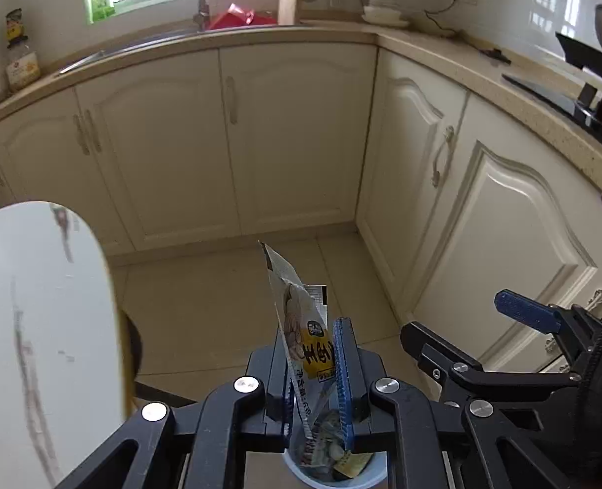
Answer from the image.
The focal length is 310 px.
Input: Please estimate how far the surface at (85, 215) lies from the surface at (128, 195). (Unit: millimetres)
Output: 177 millimeters
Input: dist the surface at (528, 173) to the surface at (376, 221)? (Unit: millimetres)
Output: 574 millimeters
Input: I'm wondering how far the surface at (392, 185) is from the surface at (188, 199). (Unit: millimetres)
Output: 571 millimeters
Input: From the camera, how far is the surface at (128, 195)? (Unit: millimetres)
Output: 821 millimeters
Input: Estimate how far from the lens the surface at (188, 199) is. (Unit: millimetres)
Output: 884 millimeters
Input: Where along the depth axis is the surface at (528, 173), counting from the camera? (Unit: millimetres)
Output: 333 millimeters
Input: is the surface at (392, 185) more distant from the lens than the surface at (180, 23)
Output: No
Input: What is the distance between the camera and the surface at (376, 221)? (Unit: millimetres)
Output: 900 millimeters
